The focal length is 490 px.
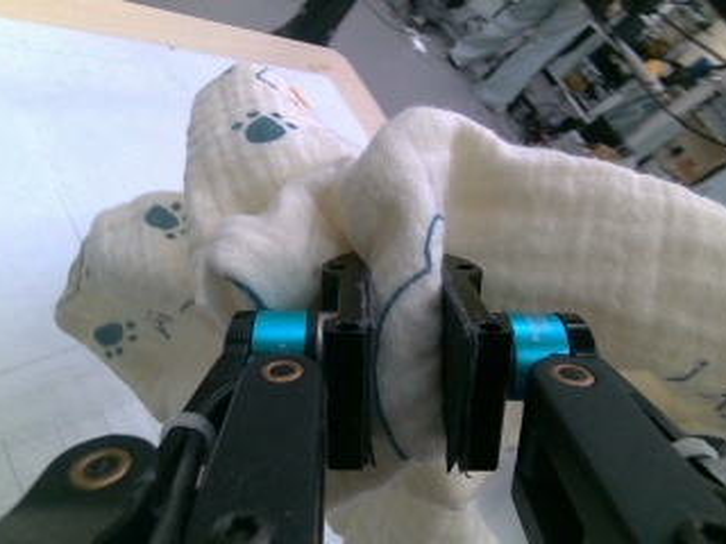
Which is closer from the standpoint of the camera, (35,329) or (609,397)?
(609,397)

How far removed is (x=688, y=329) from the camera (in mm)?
100

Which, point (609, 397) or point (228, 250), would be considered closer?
point (609, 397)

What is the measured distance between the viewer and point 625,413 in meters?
0.063

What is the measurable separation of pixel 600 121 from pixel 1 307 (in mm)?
3568

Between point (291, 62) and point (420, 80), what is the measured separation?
2226 millimetres

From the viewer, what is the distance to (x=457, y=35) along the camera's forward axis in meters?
3.360

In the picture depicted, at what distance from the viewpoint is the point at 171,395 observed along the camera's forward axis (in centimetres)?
14.5

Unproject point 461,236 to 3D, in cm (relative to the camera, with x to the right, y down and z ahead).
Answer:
(2.3, -0.8, 11.5)

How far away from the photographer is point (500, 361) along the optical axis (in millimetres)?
77

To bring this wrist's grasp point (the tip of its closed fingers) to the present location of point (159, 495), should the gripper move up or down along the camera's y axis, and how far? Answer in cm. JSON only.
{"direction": "down", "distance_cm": 1.7}

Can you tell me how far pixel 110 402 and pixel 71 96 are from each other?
20.3 centimetres

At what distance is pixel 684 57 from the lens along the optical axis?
348.1 centimetres

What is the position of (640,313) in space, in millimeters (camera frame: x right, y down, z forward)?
(56, 9, 101)

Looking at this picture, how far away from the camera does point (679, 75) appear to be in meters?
3.506

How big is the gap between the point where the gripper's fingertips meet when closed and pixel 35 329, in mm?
198

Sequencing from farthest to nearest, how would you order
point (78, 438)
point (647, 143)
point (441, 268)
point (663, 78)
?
1. point (663, 78)
2. point (647, 143)
3. point (78, 438)
4. point (441, 268)

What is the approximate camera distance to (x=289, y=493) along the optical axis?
5.0 centimetres

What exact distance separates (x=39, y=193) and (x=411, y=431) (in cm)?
26.3

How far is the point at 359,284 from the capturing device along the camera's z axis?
92mm

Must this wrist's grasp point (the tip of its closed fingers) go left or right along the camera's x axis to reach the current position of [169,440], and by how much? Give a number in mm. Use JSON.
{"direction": "left", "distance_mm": 30}

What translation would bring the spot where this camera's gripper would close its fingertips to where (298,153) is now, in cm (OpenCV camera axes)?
(-2.4, -4.0, 2.0)

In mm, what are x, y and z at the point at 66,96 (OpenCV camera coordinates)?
(-190, -113, 308)

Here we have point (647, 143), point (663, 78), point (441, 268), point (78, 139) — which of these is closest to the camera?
point (441, 268)

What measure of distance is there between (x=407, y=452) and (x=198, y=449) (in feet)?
0.146

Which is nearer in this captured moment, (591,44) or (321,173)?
(321,173)

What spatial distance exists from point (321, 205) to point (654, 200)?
0.072 meters
